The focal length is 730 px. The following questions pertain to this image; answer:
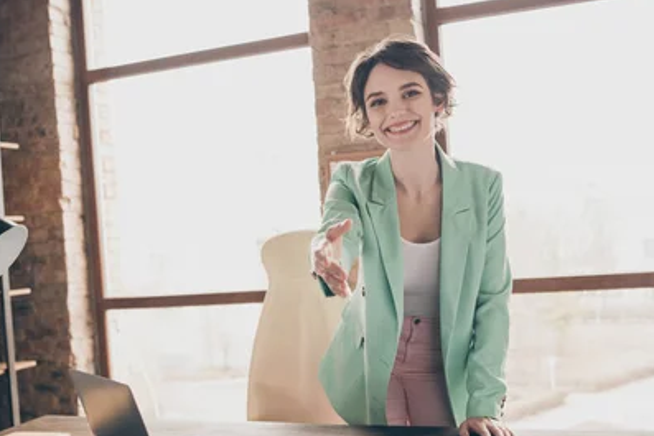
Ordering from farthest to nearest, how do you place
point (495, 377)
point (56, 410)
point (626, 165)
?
point (56, 410)
point (626, 165)
point (495, 377)

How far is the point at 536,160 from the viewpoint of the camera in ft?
11.3

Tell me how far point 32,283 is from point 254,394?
250 centimetres

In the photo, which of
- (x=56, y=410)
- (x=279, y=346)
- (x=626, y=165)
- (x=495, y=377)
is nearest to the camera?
(x=495, y=377)

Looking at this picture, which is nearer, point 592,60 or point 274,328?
point 274,328

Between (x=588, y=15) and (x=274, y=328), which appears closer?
(x=274, y=328)

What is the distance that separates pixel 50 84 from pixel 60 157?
413 millimetres

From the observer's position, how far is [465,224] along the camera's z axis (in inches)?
74.0

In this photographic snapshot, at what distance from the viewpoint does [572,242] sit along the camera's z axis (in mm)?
3389

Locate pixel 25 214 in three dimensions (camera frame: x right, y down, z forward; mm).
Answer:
(-1718, -17, 4200)

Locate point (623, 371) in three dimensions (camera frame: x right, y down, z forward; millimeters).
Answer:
(1361, 703, 3329)

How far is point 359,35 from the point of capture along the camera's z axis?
3.52 m

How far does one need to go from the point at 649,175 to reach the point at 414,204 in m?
1.75

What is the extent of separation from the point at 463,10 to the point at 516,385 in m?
1.83

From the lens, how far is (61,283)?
162 inches

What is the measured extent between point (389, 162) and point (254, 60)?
216 cm

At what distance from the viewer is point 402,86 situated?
194cm

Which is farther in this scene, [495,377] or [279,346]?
[279,346]

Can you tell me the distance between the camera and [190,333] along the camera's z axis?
162 inches

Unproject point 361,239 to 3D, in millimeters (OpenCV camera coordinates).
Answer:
(92, 58, 1957)

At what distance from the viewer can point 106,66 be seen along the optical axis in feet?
14.3

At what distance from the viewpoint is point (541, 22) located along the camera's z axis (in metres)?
3.49

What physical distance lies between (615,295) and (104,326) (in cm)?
280
